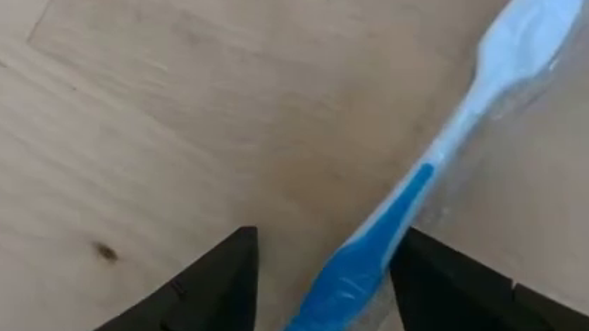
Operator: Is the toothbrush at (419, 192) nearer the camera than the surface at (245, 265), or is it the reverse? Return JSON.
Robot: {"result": "surface at (245, 265)"}
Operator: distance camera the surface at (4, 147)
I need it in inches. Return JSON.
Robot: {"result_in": 4.0}
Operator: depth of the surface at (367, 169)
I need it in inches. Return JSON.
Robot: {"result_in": 4.2}
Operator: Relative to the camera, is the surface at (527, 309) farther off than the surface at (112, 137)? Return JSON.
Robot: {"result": false}
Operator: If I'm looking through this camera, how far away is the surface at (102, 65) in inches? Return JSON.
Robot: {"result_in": 4.0}
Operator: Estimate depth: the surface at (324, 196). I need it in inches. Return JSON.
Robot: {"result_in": 4.2}
